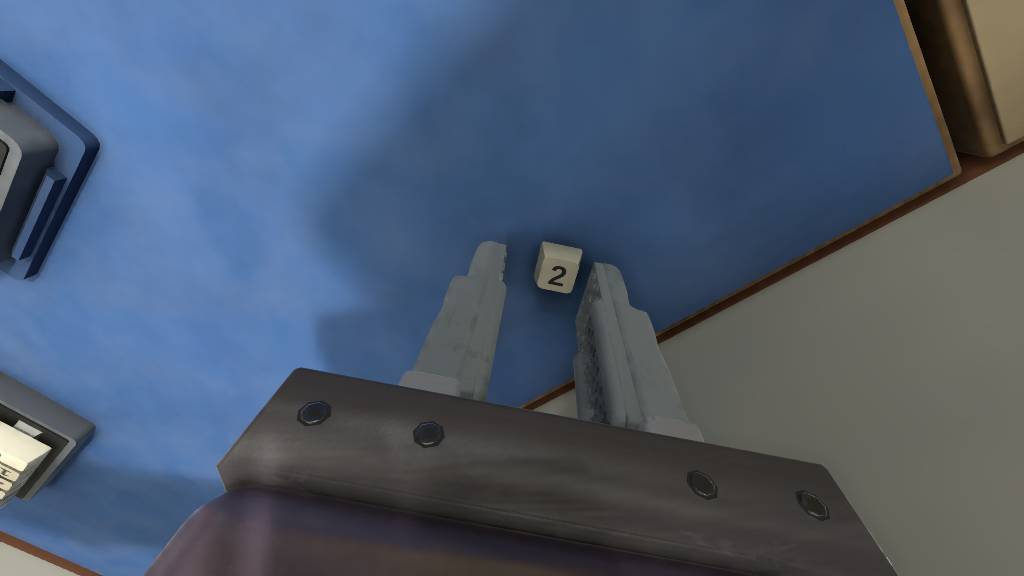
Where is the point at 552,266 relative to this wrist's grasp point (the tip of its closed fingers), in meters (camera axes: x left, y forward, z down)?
(-0.004, 0.006, -0.007)

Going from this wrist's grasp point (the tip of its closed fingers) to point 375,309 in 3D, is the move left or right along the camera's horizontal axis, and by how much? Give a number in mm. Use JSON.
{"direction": "left", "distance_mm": 81}

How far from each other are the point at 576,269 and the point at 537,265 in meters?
0.018

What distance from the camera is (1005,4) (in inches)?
4.51

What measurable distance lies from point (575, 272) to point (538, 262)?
0.67 inches

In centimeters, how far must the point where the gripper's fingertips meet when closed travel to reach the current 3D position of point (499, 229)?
3.2

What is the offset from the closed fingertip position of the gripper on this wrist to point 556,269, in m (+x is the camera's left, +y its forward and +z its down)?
(-0.006, 0.007, -0.006)

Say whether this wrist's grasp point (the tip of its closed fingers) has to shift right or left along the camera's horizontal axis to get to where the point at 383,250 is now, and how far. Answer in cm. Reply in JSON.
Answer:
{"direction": "left", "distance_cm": 7.1}

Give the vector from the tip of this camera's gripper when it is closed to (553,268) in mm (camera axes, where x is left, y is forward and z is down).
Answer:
(-5, 7, -6)

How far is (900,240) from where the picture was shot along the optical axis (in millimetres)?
141

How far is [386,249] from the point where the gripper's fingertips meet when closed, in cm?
7.5

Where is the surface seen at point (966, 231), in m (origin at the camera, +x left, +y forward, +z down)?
(-0.150, 0.128, -0.019)

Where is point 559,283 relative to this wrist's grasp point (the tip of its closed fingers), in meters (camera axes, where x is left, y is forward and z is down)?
(-0.008, 0.010, 0.000)

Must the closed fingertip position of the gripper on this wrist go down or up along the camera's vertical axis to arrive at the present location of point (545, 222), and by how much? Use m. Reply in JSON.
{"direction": "up", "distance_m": 0.026}

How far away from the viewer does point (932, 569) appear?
83 millimetres

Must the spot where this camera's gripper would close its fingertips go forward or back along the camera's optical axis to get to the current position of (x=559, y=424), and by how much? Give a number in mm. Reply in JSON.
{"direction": "back", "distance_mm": 88}

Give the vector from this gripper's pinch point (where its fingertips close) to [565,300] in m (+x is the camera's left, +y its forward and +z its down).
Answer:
(-0.013, 0.027, 0.008)

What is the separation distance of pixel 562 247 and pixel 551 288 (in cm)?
1.8

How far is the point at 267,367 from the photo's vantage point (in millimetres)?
222

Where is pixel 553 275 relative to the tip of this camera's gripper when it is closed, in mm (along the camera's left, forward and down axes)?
(-5, 8, -4)
